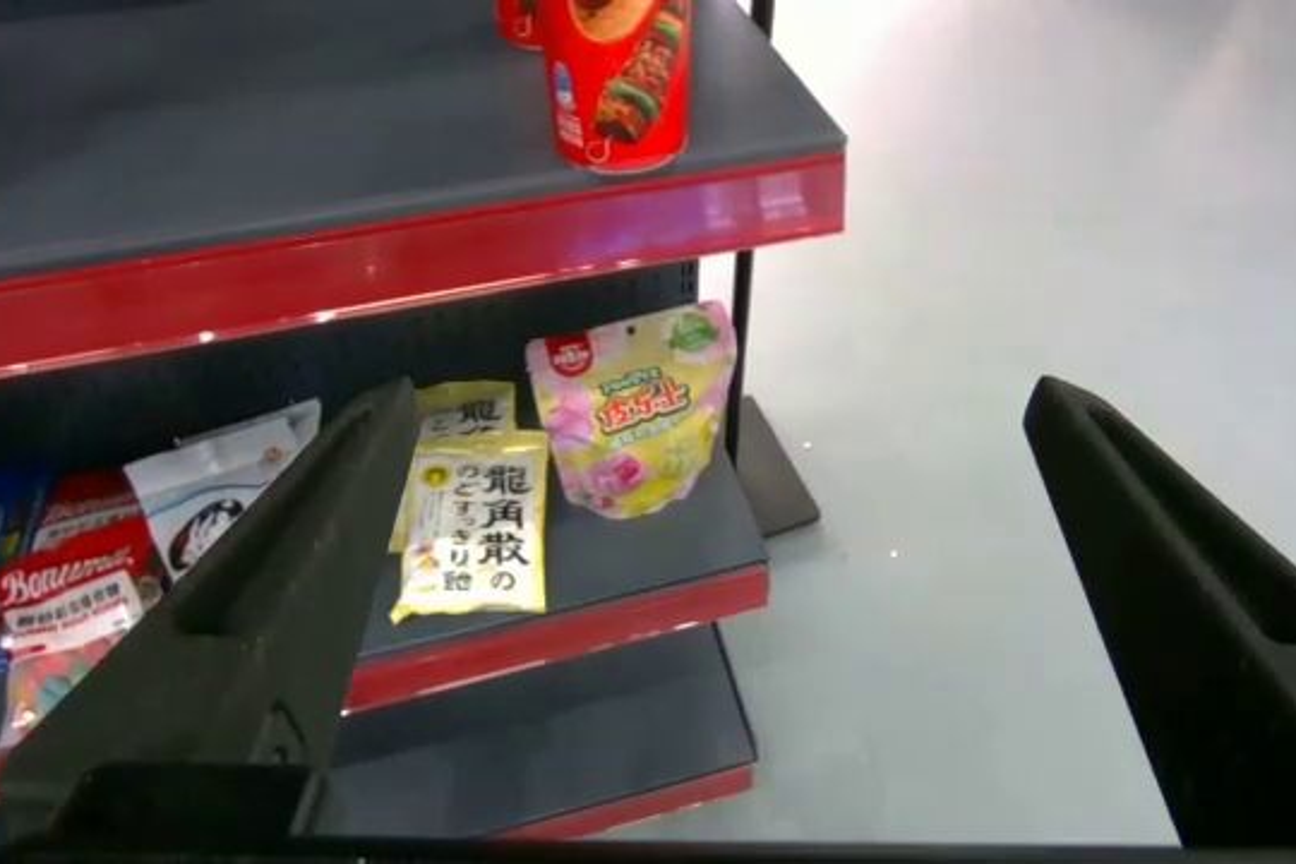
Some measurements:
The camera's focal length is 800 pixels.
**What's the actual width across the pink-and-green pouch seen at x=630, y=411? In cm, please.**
15.7 cm

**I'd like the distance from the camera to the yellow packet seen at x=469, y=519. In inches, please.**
28.7 in

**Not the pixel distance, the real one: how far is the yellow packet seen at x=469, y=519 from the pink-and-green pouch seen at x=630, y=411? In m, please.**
0.187 m

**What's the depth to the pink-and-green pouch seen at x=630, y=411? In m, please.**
0.674 m

